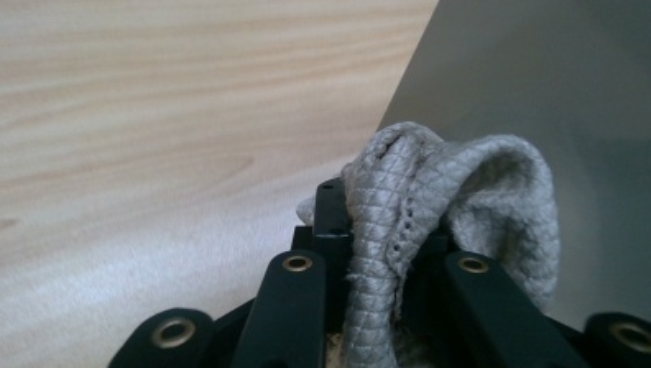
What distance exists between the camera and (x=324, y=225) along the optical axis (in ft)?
0.28

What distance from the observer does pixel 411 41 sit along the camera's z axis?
24.8 cm

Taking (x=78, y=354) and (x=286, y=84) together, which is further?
(x=286, y=84)

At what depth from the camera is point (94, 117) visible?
170 millimetres

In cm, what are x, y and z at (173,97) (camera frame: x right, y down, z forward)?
(-7.9, -4.5, 18.5)

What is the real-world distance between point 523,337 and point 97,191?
164 mm

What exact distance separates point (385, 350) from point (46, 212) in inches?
5.73

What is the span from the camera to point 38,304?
12.9 centimetres

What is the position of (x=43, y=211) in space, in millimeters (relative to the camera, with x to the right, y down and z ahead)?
(-115, 11, 145)

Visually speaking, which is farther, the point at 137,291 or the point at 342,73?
the point at 342,73

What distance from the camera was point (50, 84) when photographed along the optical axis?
17.4 centimetres

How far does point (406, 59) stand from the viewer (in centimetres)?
23.8

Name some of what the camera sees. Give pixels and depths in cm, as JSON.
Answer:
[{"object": "bunched grey cloth", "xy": [439, 214], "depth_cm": 8.5}]

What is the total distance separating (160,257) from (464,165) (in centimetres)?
12.3

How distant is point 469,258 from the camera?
0.247 feet

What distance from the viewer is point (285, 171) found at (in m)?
0.18

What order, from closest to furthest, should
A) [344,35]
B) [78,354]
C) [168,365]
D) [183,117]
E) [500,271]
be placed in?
[168,365]
[500,271]
[78,354]
[183,117]
[344,35]

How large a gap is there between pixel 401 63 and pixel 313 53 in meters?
0.06
